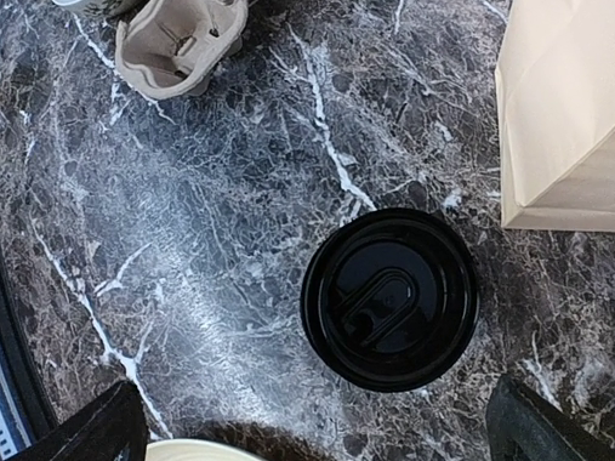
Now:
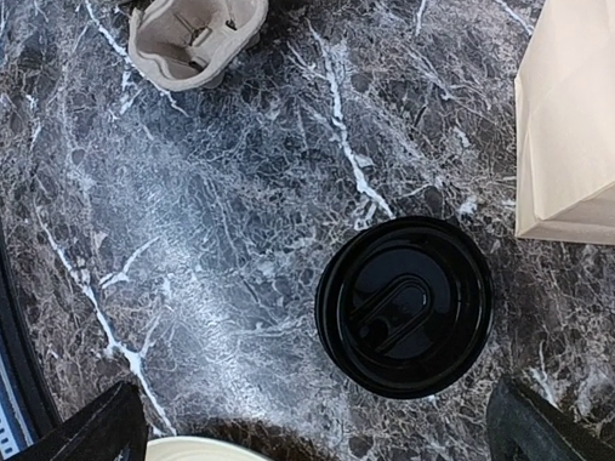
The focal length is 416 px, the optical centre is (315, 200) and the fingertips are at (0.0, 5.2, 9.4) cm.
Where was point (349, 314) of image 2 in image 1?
[333, 310]
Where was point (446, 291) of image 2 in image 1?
[432, 283]
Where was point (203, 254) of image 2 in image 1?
[193, 258]
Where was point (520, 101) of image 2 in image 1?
[501, 92]
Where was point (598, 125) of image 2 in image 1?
[566, 103]
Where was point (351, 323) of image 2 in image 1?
[335, 318]
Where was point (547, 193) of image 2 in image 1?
[526, 178]
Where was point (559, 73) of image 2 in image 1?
[530, 57]
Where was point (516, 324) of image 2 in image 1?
[506, 315]
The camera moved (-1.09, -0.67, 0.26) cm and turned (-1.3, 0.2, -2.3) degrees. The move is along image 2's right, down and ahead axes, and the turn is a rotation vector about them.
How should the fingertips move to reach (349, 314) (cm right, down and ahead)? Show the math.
Match in image 1: (333, 310)
Lens distortion: small
Corrected for the turn = (333, 310) rotated by (1.3, -0.2, 2.3) degrees = (327, 301)
Shift in x = 327 − 349 = -22 px
Pixels from centre = 327 − 315 = 12 px
Depth = (focal length × move right − pixels from centre × move ahead) ÷ shift = (416 × (-1.09) − 12 × 0.26) ÷ (-22) = (-453.44 − 3.12) ÷ (-22) = -456.56 ÷ (-22) = 20.8 cm
Right of the camera = (x − centre x) × depth ÷ focal length = (349 − 315) × 20.8 ÷ 416 = 1.7 cm
Down from the camera = (y − centre y) × depth ÷ focal length = (314 − 200) × 20.8 ÷ 416 = 5.7 cm
From the fingertips = (right, down, depth) − fingertips = (1.7, 5.7, 20.8) − (0.0, 5.2, 9.4) = (1.7, 0.5, 11.4) cm
If I closed now, would that point be between the fingertips? no
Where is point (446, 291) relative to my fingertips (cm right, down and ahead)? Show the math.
Match in image 1: (432, 283)
Lens distortion: too large to triangulate
Depth by eye ≈ 20.1 cm
Right of the camera ≈ 6.7 cm
Down from the camera ≈ 4.7 cm
From the fingertips = (right, down, depth) − fingertips = (6.7, 4.7, 20.1) − (0.0, 5.2, 9.4) = (6.7, -0.5, 10.7) cm
If I closed now, would that point be between the fingertips? no
